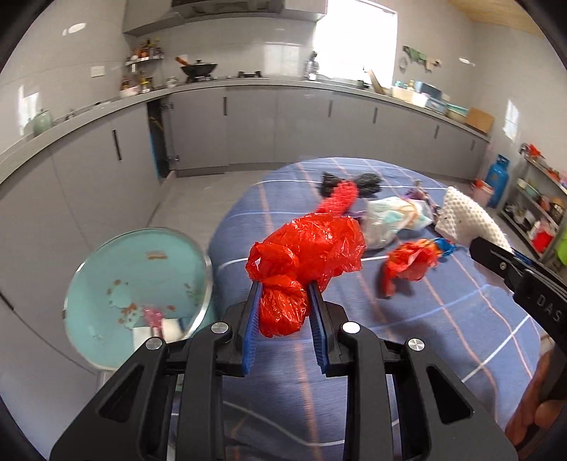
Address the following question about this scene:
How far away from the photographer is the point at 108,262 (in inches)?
10.41

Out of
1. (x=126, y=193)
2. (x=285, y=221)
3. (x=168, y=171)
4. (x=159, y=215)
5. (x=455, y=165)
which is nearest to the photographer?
(x=285, y=221)

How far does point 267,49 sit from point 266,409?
92.38 inches

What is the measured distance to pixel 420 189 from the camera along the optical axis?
13.14 inches

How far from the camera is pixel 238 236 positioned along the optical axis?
25.7cm

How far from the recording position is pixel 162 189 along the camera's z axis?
4.430 ft

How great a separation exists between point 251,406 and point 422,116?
2397 mm

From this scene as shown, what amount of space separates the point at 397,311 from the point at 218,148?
1.726 meters

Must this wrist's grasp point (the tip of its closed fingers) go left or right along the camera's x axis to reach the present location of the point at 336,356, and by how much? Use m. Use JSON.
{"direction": "right", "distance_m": 0.019}

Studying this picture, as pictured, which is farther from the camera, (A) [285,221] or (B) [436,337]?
(A) [285,221]

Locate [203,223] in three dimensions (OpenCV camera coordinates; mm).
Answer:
(-481, -56, 1247)

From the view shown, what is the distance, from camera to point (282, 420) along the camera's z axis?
115mm

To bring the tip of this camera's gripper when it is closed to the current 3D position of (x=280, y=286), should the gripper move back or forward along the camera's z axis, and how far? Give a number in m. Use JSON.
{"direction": "back", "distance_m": 0.018}

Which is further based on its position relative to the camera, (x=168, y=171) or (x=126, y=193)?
(x=168, y=171)

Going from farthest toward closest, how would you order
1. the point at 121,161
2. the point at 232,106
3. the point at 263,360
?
1. the point at 232,106
2. the point at 121,161
3. the point at 263,360

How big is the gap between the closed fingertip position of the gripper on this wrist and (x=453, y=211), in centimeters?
14.4

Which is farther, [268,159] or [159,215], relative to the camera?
[268,159]

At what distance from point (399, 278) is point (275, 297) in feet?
0.617

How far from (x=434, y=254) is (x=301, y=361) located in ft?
0.605

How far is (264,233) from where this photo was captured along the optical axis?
0.869 feet

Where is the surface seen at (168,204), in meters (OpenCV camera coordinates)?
(-0.814, -0.200, 1.381)

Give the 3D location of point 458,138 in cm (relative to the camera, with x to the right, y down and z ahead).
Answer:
(203.2, -110.7, 176.9)

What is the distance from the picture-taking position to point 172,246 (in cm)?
29.8

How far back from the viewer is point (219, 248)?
9.87 inches

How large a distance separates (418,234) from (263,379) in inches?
11.88

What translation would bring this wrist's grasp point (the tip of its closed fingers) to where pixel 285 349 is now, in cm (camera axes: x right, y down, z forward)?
(0.1, 5.4, 2.1)

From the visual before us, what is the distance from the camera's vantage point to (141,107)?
33.80 inches
